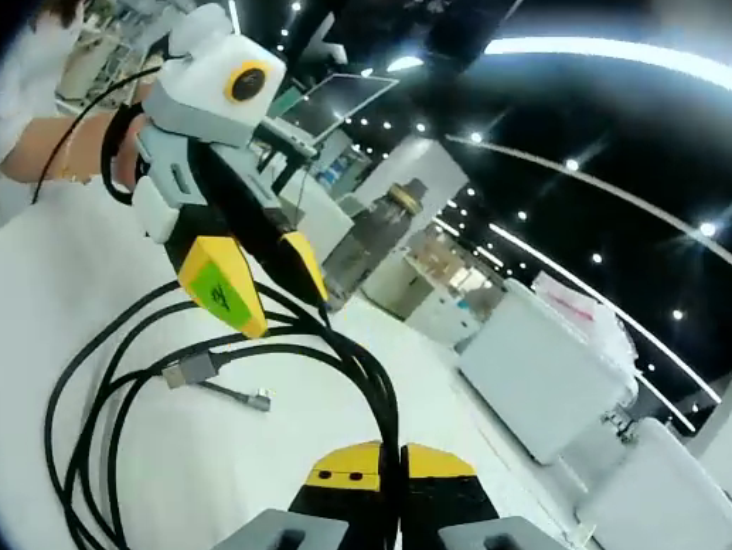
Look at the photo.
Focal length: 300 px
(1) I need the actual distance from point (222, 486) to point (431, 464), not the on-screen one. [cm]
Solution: Roughly 12.6 centimeters in a straight line.
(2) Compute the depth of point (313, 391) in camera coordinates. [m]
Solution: It's roughly 0.272 meters from the lens.
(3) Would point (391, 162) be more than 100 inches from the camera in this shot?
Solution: Yes.
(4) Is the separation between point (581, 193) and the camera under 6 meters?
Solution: Yes.
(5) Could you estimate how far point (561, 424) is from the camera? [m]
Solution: I'd estimate 0.467 meters.
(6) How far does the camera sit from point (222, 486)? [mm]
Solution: I'd estimate 124 millimeters.
